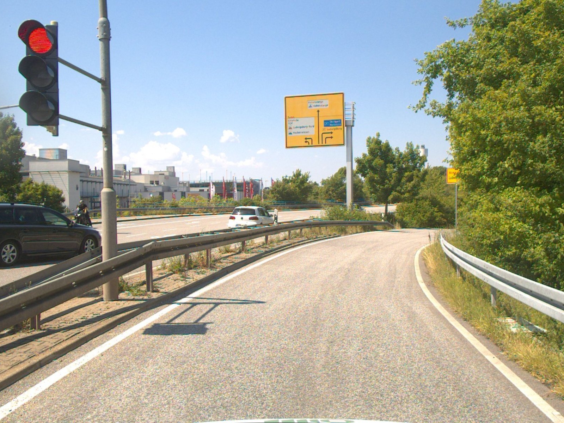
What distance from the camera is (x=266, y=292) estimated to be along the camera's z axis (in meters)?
10.5

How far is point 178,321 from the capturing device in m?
7.62

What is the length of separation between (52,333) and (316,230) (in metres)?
25.0

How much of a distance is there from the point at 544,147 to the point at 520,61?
5.89ft

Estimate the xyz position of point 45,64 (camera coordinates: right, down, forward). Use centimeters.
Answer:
(-271, -160, 650)

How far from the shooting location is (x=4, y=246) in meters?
13.6

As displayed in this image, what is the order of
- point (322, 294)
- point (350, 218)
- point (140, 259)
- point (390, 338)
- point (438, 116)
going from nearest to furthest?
point (390, 338) < point (140, 259) < point (322, 294) < point (438, 116) < point (350, 218)

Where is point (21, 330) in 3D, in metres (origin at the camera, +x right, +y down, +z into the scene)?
(-2.92, 1.27, 6.36)

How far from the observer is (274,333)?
7073 millimetres

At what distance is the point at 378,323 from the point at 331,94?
32522 mm

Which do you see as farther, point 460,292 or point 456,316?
point 460,292

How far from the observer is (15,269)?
13509 millimetres

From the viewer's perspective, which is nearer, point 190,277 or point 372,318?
point 372,318

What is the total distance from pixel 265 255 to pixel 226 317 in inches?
382

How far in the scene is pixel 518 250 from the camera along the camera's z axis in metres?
10.6

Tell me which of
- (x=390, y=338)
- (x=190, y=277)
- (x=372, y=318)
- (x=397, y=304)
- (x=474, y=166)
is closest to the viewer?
(x=390, y=338)

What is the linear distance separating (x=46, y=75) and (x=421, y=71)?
8.72m

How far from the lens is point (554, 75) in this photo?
30.0 feet

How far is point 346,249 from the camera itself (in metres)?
22.3

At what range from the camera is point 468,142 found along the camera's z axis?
39.9ft

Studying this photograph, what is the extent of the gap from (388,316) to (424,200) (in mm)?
54011

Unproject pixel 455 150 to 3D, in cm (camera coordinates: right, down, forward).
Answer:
(409, -137, 1340)

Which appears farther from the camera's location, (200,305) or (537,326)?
(200,305)
